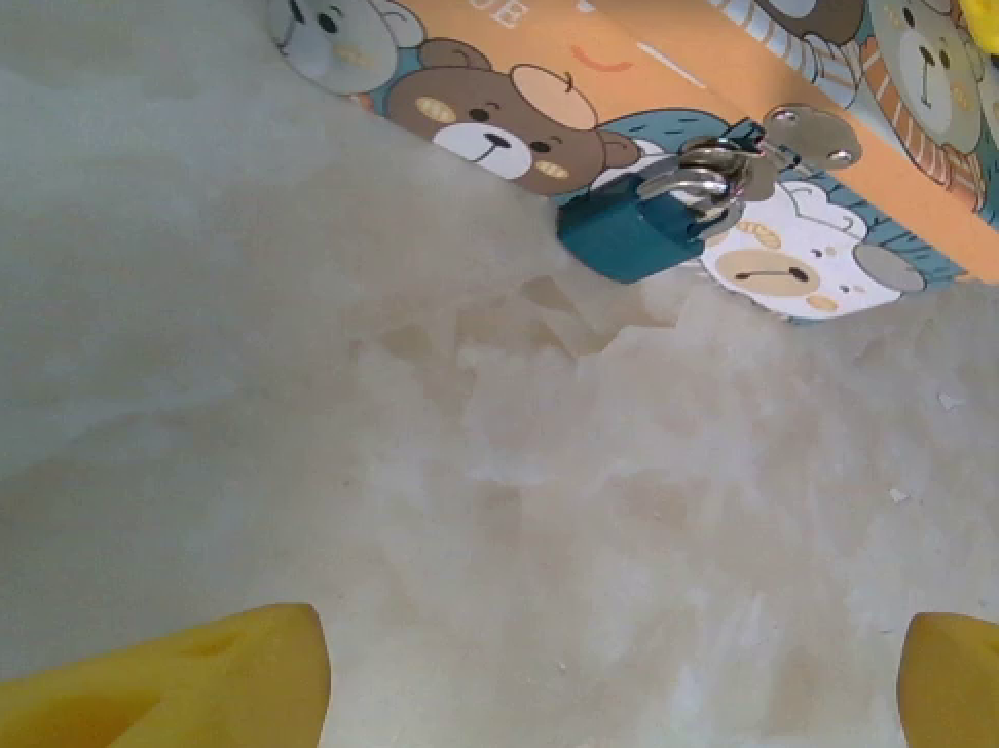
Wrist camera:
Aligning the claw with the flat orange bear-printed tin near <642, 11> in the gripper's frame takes 0.4cm right and 6.5cm up.
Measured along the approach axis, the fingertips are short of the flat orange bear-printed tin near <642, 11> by 6.9cm.
